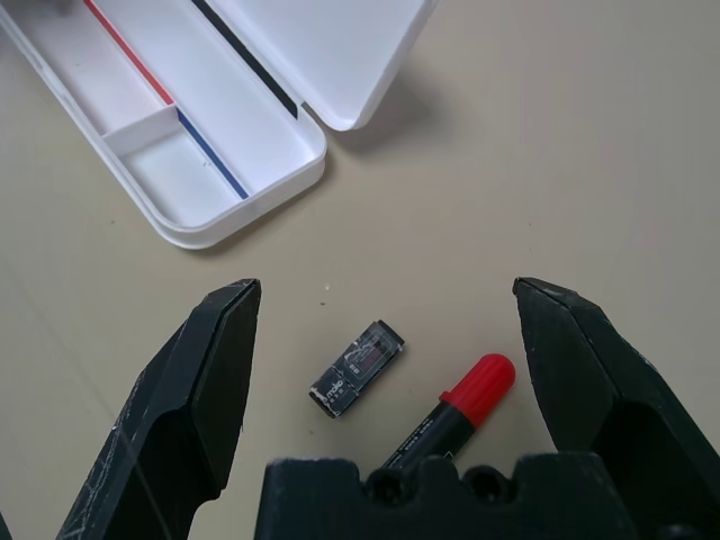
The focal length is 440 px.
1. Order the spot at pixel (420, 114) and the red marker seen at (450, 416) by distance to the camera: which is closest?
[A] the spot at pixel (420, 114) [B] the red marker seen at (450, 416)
B
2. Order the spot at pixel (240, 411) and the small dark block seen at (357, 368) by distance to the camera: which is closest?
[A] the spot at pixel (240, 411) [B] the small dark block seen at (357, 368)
A
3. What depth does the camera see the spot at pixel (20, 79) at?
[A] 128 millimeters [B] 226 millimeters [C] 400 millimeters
B
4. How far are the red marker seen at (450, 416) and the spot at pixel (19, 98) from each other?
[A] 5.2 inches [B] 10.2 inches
B
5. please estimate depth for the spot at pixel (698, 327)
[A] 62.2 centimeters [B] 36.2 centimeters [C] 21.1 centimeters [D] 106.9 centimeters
C
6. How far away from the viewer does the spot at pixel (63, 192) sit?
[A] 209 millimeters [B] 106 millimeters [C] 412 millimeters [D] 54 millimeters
A
